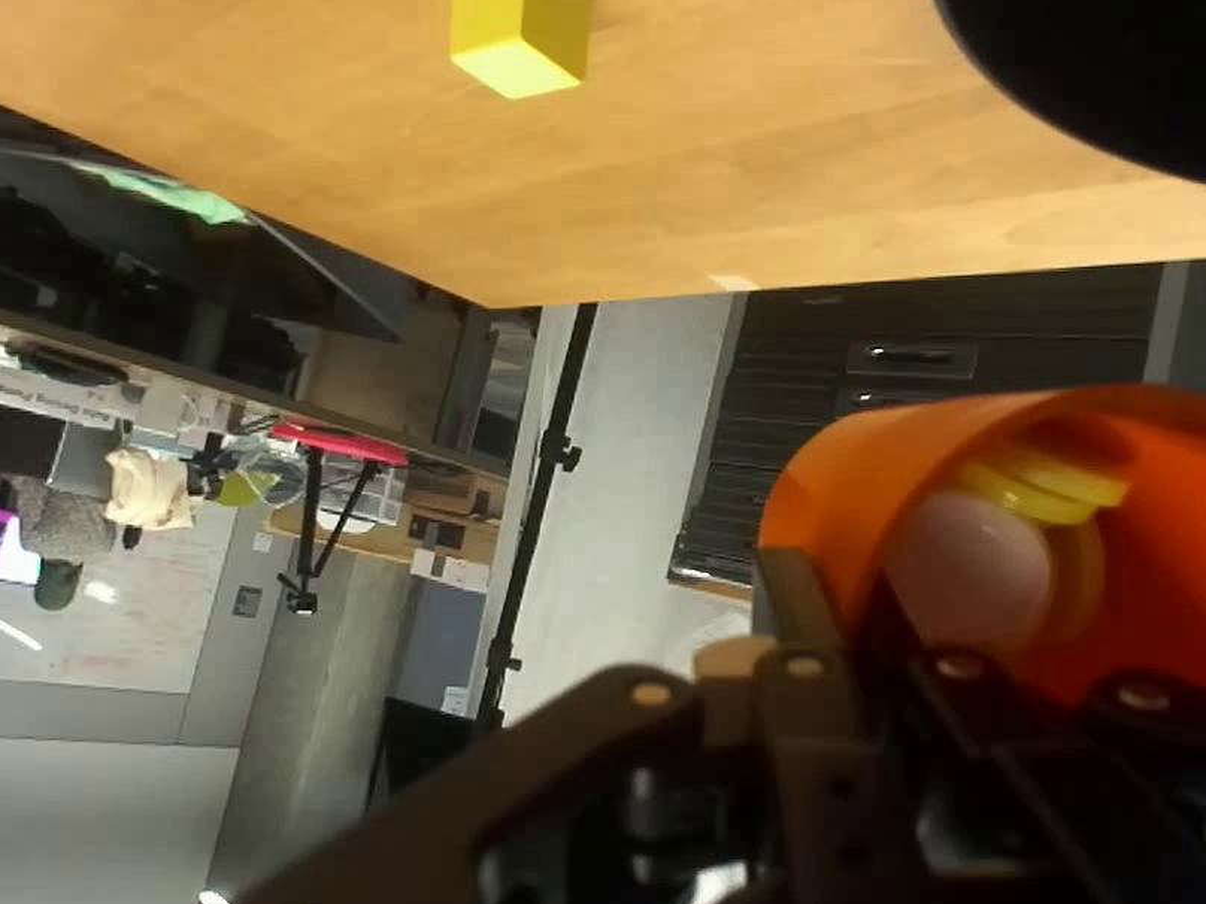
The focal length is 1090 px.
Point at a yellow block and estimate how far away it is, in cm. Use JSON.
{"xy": [520, 0], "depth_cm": 32.9}
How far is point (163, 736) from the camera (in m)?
4.44
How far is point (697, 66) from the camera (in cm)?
37.7
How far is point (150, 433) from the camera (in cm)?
241.3
